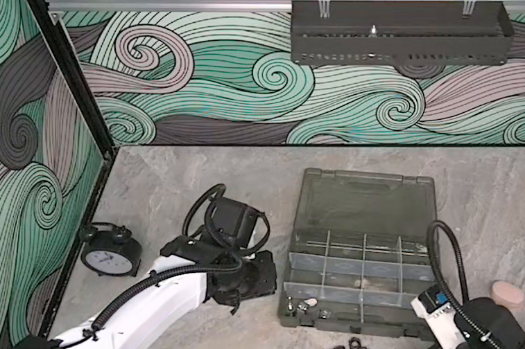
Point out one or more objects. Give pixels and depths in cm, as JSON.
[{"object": "black alarm clock", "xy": [110, 250], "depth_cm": 93.8}]
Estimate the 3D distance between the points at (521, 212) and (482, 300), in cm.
53.9
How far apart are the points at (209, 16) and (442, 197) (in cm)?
63.2
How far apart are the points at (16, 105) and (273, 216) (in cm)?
53.2
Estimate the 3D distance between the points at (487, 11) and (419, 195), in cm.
41.6
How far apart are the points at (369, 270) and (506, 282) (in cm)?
27.2
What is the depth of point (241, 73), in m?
1.125
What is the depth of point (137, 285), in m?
0.551
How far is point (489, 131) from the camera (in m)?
1.246
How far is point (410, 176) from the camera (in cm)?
117.1
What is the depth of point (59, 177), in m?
1.069
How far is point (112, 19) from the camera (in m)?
1.013
